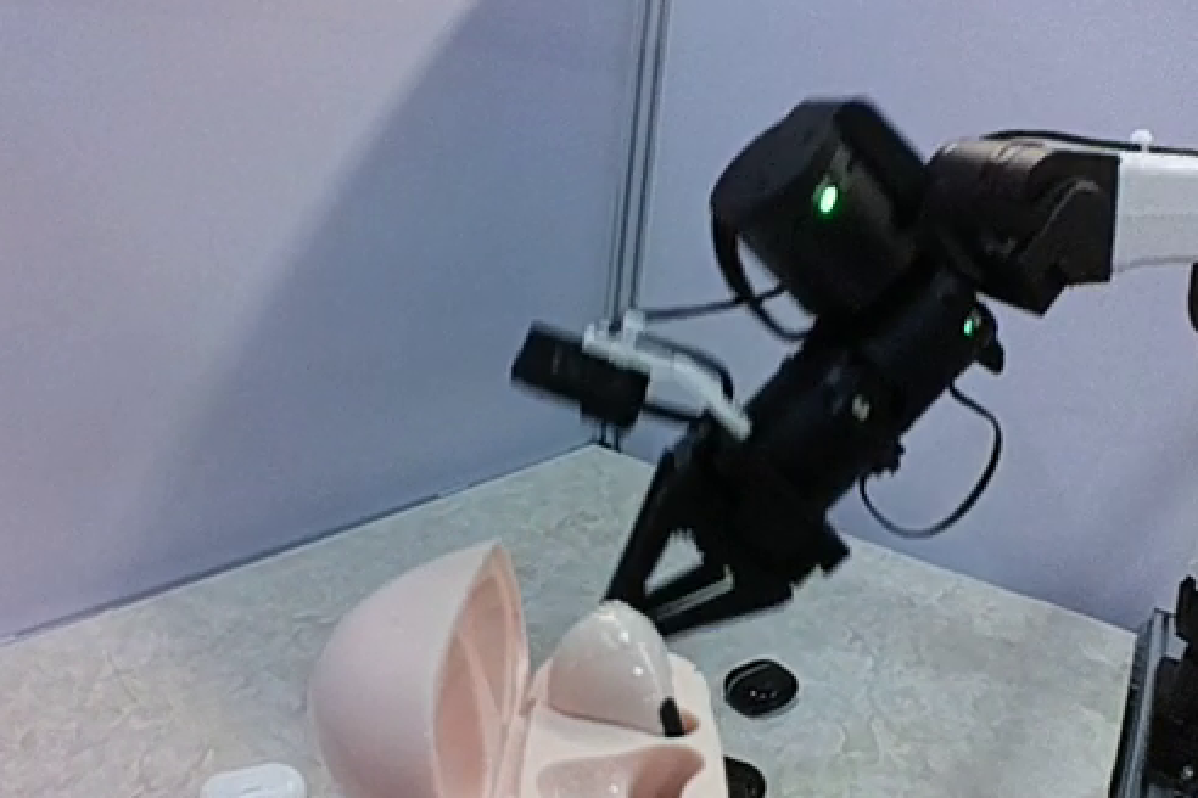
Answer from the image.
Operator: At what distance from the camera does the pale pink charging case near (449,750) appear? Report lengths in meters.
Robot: The camera is 0.068 m from the pale pink charging case near (449,750).
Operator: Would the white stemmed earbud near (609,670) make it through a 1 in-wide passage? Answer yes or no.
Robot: yes
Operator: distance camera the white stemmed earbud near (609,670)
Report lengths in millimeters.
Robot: That's 82 mm.
